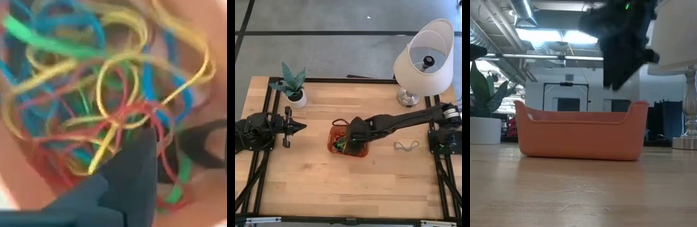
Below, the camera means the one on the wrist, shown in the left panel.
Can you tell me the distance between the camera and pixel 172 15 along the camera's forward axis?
191 millimetres

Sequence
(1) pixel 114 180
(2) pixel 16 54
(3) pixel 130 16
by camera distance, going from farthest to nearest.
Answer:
(2) pixel 16 54
(3) pixel 130 16
(1) pixel 114 180

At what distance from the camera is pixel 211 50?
0.179 metres

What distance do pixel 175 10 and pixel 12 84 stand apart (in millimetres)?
105

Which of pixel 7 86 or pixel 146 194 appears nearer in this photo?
pixel 146 194

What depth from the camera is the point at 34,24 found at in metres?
0.189

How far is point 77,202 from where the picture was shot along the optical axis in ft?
0.212

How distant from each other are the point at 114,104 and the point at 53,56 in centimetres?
4.4

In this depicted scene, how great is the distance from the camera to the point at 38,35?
0.608 ft

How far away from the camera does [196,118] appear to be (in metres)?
0.190

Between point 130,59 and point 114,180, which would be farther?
point 130,59

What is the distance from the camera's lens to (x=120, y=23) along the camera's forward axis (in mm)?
183

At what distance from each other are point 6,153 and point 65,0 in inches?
3.59

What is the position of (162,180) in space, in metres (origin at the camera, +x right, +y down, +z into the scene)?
(0.030, 0.040, 0.200)

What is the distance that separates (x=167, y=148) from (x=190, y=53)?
5.7 centimetres

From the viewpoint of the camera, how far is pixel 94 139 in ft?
0.632

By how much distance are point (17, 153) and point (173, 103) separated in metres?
0.095

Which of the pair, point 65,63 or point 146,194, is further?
point 65,63

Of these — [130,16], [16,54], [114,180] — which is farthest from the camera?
[16,54]

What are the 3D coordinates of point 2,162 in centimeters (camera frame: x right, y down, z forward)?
(-5.8, 2.6, 18.7)

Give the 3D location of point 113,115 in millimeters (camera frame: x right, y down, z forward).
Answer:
(0, 1, 191)

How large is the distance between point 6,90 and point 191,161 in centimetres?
11.8

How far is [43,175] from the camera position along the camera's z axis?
21.2cm
